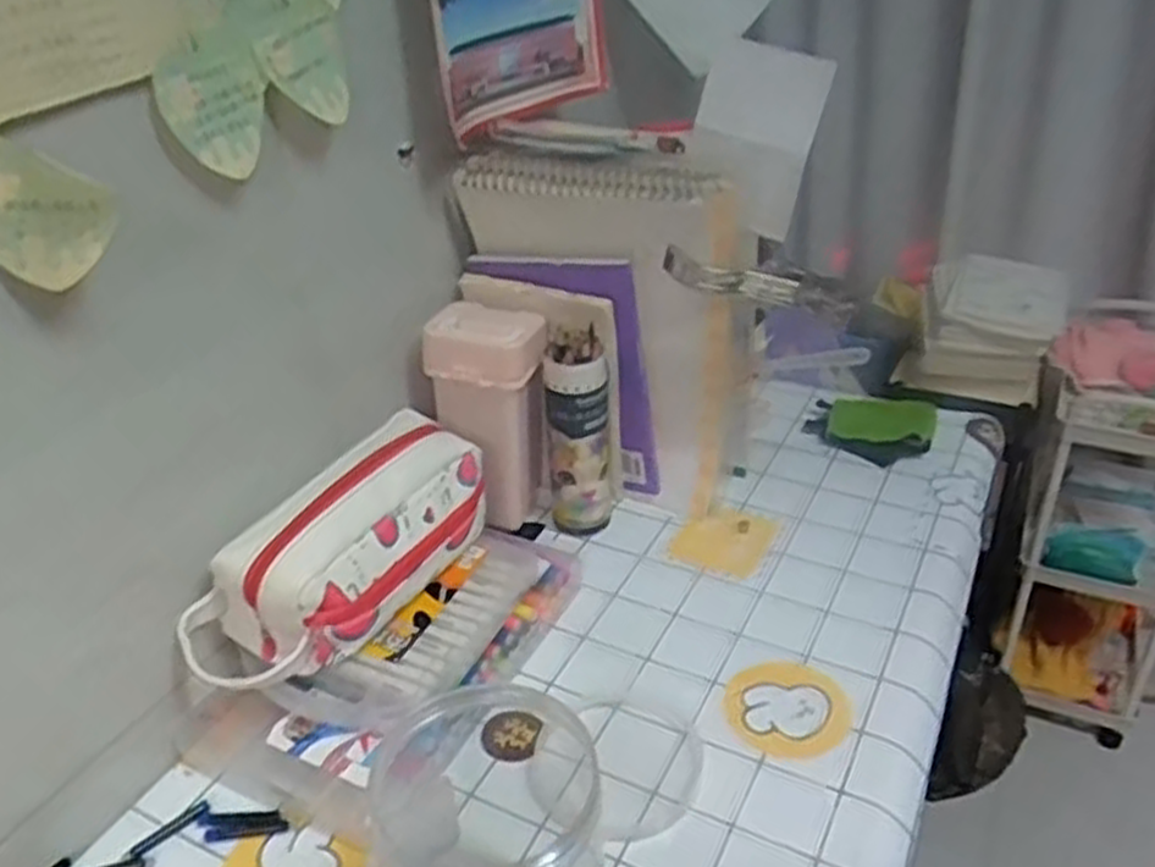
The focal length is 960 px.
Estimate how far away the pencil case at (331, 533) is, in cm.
61.3
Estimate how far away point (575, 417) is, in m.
0.730
